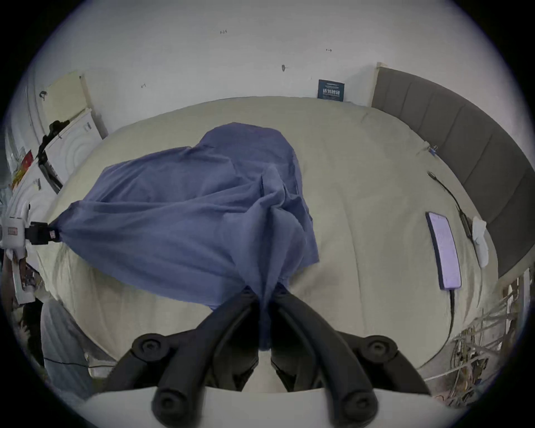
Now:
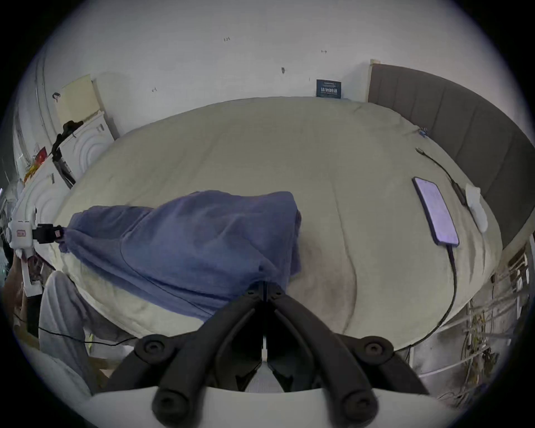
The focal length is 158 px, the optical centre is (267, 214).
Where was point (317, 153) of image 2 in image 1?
[330, 183]
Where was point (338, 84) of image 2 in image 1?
[342, 85]
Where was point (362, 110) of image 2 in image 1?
[369, 120]
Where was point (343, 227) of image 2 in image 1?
[358, 289]
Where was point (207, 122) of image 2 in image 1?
[198, 126]
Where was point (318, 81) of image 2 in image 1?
[320, 81]
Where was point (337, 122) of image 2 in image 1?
[347, 135]
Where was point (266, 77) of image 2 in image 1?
[265, 74]
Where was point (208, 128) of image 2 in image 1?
[199, 136]
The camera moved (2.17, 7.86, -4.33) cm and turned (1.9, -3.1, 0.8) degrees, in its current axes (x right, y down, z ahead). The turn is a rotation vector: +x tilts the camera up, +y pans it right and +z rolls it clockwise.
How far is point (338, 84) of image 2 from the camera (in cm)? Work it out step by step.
In image 1: (342, 85)
Lens distortion: too large to triangulate
Estimated depth ~ 76.1 cm
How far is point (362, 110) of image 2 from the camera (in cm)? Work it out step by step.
In image 1: (369, 120)
Lens distortion: too large to triangulate
Estimated depth ~ 52.2 cm
